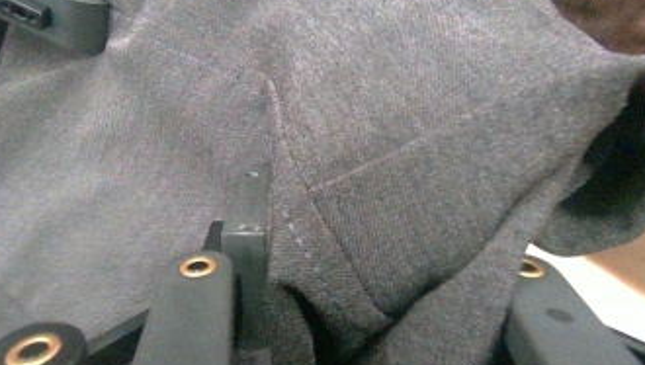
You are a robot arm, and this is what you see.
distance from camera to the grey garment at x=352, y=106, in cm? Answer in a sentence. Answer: The grey garment at x=352, y=106 appears at a camera distance of 7.8 cm.
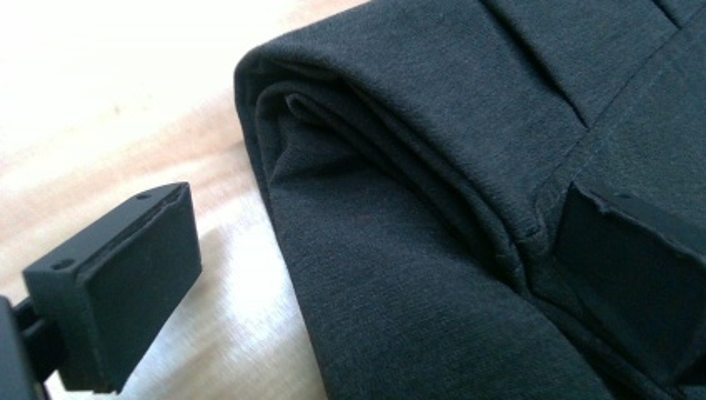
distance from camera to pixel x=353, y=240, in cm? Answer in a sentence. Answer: Pixel x=353, y=240 appears at a camera distance of 8.9 cm.
